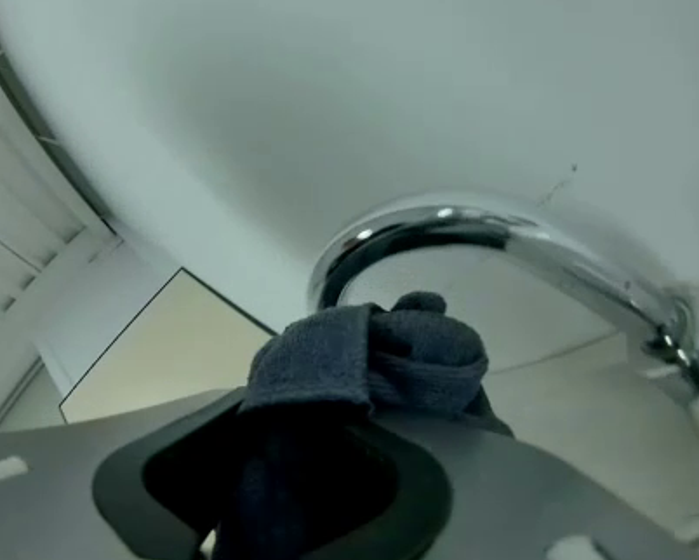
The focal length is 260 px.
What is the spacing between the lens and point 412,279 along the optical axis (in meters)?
0.27

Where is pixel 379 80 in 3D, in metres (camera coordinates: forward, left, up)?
(0.123, -0.022, 0.106)

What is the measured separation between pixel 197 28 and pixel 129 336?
1.20m

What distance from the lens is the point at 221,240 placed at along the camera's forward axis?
1.511ft

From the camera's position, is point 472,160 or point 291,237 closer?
point 472,160

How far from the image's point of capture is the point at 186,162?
28.5 cm

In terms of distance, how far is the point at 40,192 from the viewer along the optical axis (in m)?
0.85

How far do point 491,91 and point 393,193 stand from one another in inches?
3.74

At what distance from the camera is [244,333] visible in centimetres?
89.5

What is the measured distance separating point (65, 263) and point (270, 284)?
1.96m

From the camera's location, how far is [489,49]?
3.51 inches

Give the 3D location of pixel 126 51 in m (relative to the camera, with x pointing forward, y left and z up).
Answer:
(0.151, 0.221, 0.246)

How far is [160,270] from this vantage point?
1.33 meters

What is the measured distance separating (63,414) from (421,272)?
1491 mm

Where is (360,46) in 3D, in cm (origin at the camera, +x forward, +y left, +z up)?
(10.9, -1.3, 12.0)

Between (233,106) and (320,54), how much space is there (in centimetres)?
10.1

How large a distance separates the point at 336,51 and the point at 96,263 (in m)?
2.14

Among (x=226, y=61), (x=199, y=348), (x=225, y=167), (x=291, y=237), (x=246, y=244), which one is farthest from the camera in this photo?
(x=199, y=348)

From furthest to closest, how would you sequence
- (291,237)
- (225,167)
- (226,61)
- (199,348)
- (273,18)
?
1. (199,348)
2. (291,237)
3. (225,167)
4. (226,61)
5. (273,18)

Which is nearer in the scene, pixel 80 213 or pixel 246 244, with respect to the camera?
pixel 246 244

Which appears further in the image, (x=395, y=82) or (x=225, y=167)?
(x=225, y=167)

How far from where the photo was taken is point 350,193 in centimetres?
20.9

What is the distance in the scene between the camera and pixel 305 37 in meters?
0.11
